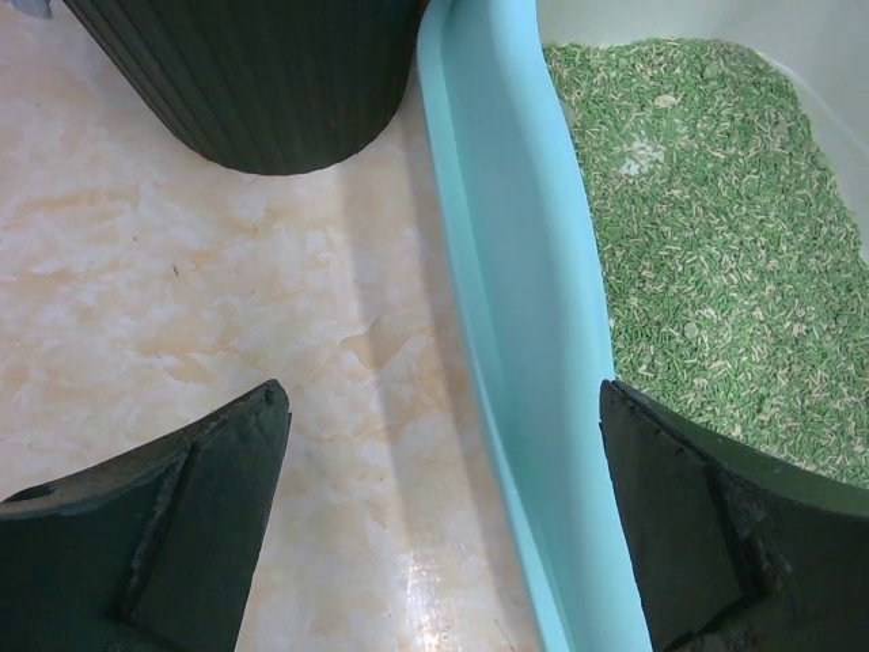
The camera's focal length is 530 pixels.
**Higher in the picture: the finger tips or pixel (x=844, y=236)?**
In the picture, pixel (x=844, y=236) appears higher than the finger tips.

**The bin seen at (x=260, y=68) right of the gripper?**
no

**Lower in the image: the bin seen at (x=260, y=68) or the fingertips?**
In the image, the fingertips appear lower than the bin seen at (x=260, y=68).

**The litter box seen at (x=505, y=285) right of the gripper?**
yes

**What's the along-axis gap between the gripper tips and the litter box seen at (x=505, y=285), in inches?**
The approach depth from the fingertips to the litter box seen at (x=505, y=285) is about 3 inches.

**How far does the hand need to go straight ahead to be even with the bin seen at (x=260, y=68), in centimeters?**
The along-axis distance from the fingertips to the bin seen at (x=260, y=68) works out to 18 centimeters.

